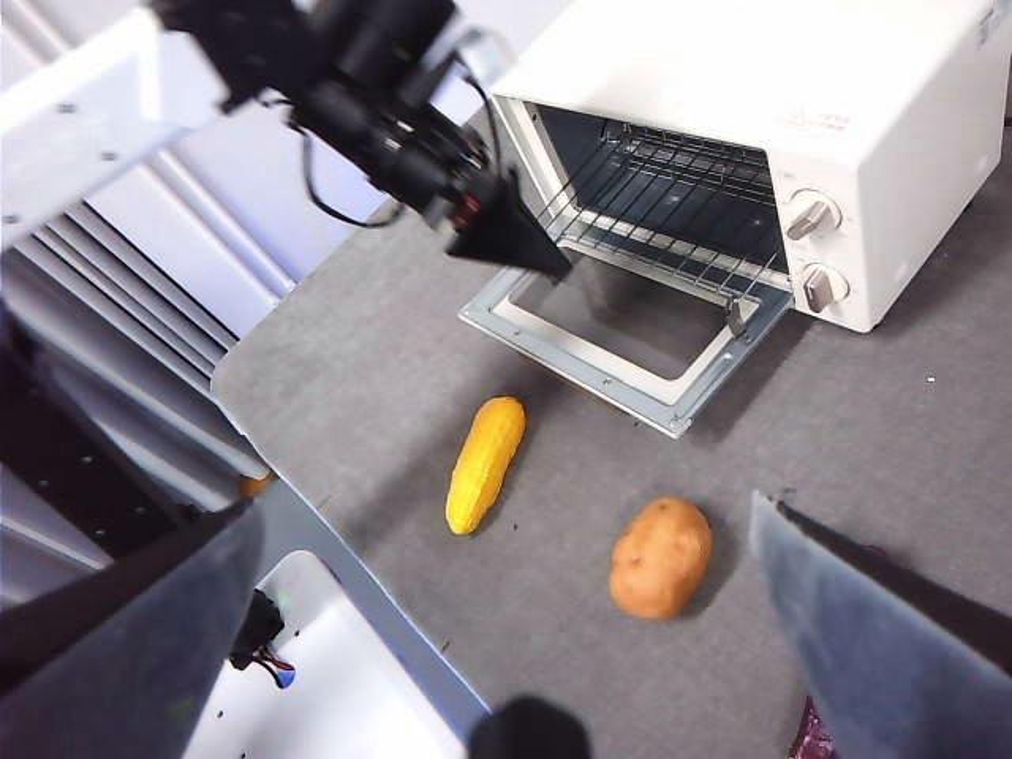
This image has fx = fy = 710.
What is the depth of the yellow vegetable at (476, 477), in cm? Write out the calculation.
Actual size ~ 13.4 cm
Endpoints: (454, 532), (510, 397)
Size in the image = sqrt((510 - 454)**2 + (532 - 397)**2) = 146 px
Distance from the camera = focal length * actual size / size in the image = 710 * 13.4 / 146 = 65.2 cm
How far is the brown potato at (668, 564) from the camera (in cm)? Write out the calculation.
Actual size ~ 6.2 cm
Endpoints: (623, 534), (698, 584)
Size in the image = sqrt((698 - 623)**2 + (584 - 534)**2) = 90 px
Distance from the camera = focal length * actual size / size in the image = 710 * 6.2 / 90 = 48.9 cm
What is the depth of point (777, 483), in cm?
55.2
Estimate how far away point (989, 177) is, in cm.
62.7
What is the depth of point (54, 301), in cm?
136.8
